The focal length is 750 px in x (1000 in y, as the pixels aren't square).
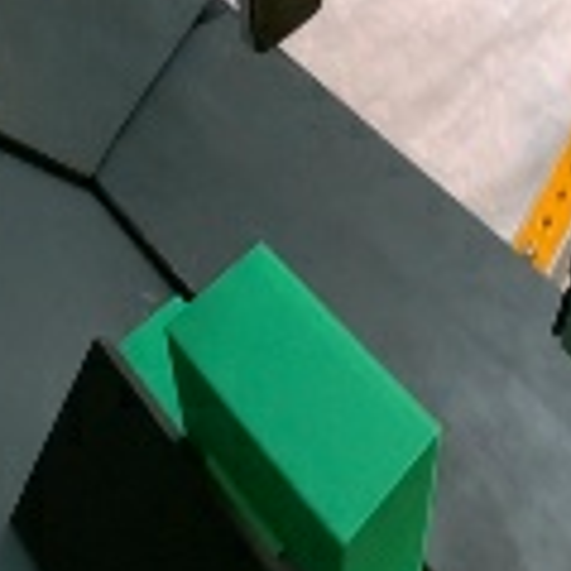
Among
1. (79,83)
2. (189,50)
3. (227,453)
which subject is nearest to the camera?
(227,453)

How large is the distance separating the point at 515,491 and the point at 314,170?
243 millimetres

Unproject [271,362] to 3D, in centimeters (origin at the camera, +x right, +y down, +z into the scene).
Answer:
(-0.3, 1.3, 17.4)

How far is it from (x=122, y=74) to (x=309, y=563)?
0.47 m

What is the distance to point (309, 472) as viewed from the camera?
0.16 m

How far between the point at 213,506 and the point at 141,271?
0.32 metres

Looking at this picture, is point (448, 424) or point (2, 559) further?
point (448, 424)

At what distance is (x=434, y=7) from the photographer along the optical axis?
0.66 m

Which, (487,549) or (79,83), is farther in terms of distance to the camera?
(79,83)

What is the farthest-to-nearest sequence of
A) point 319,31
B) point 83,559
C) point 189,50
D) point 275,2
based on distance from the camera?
point 319,31, point 189,50, point 83,559, point 275,2

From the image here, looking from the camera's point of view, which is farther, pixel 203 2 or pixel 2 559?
pixel 203 2

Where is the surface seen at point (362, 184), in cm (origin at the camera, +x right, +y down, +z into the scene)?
(5.8, -5.7, 56.3)

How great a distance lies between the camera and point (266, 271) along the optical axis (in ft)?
0.61

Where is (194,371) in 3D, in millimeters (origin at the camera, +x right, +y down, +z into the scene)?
(-21, 15, 177)

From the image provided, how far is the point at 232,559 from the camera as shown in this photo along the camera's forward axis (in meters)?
0.18

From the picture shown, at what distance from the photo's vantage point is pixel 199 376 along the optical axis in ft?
0.58

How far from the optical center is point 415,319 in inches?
19.32

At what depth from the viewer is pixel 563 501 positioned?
16.35 inches

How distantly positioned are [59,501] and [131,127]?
407 mm

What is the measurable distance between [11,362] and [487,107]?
463mm

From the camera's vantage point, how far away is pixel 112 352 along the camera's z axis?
0.716 ft

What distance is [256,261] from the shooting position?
0.622ft
